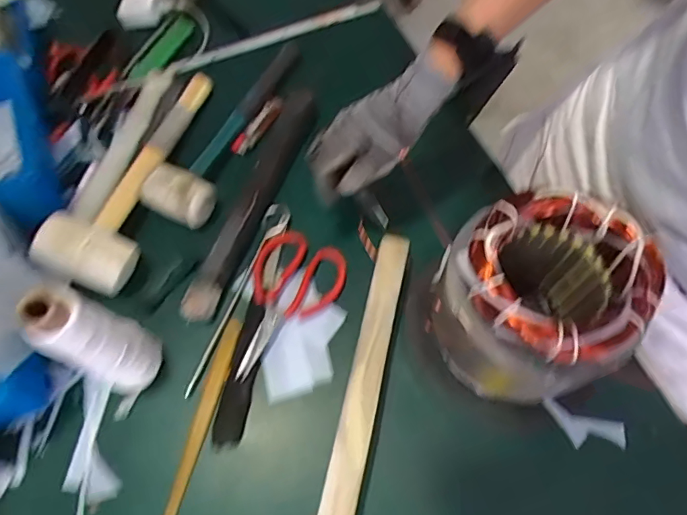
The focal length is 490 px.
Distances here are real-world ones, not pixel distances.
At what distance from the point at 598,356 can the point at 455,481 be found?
189 millimetres

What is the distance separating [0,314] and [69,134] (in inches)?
11.52

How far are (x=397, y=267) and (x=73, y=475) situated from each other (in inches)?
14.02

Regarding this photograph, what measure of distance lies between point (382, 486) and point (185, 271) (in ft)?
0.98

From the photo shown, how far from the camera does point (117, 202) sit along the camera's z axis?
545 mm

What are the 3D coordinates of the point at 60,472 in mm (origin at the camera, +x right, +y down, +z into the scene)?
(-265, 201, 454)

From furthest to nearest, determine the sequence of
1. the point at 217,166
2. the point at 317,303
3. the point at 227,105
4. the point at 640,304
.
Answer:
the point at 227,105, the point at 217,166, the point at 317,303, the point at 640,304

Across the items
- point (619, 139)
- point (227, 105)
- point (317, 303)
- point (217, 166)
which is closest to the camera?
point (619, 139)

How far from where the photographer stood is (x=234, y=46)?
2.168 feet

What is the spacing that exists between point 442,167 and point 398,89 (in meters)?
0.17

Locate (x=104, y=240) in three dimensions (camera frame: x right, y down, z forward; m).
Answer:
(-0.240, -0.017, 0.487)

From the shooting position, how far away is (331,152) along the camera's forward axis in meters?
0.44

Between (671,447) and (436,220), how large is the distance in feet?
1.05

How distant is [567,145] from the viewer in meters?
0.50

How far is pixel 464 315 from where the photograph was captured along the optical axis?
0.37 m

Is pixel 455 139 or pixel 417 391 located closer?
pixel 417 391

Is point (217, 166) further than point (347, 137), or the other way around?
point (217, 166)

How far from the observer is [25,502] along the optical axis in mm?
435

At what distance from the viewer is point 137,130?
600 mm

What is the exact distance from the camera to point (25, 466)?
0.44 meters

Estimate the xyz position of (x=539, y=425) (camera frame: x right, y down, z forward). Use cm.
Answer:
(18.3, 15.7, 45.3)

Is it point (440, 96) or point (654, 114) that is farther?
point (440, 96)

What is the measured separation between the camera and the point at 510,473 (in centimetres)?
44.3
